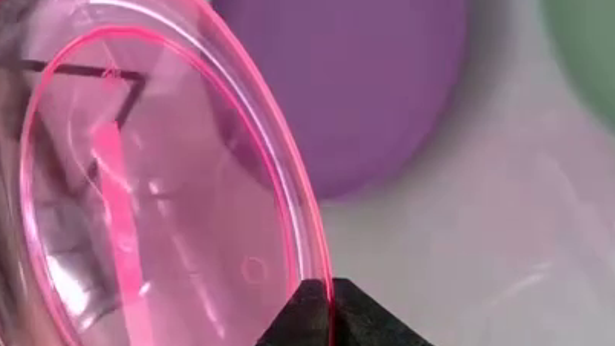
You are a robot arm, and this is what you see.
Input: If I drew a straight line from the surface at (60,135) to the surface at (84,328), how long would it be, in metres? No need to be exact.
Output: It's about 0.06m.
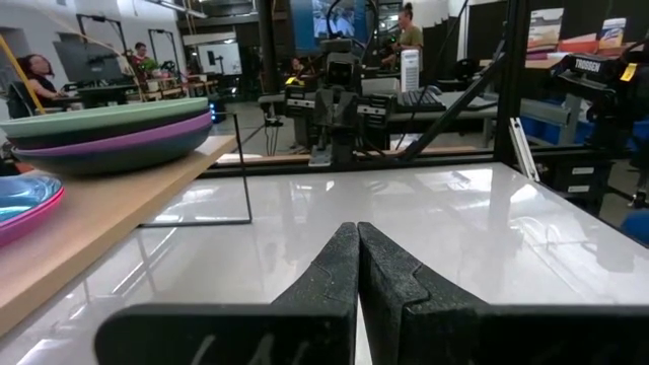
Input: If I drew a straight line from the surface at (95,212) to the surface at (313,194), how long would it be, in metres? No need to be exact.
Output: It's about 0.42m.
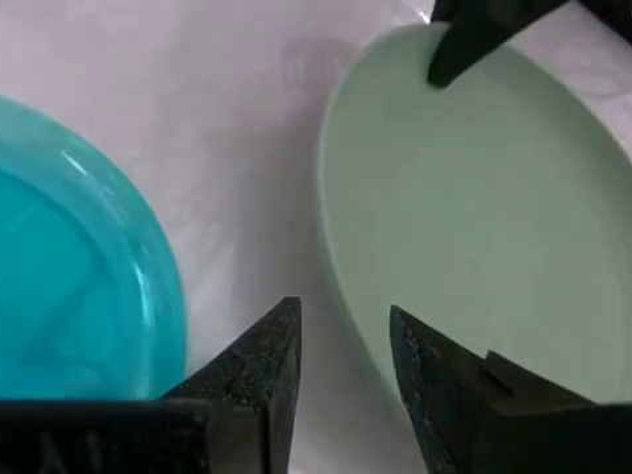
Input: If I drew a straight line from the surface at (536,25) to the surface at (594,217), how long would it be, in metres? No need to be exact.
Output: It's about 0.20m.
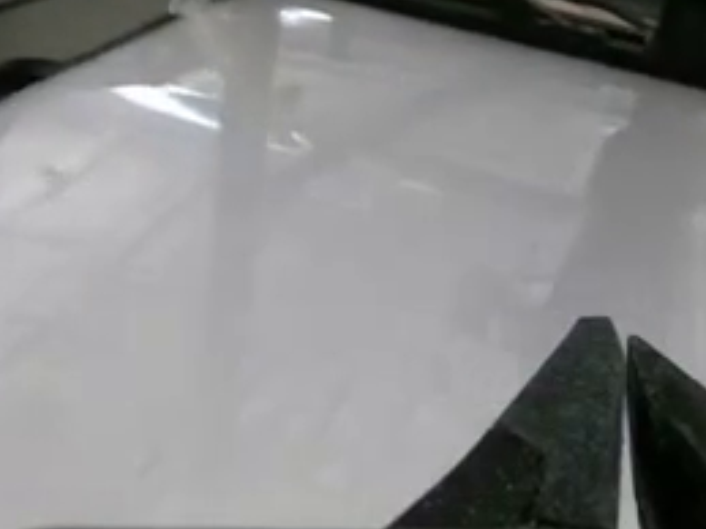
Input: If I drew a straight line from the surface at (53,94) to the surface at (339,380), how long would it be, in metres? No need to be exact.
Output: It's about 0.27m.
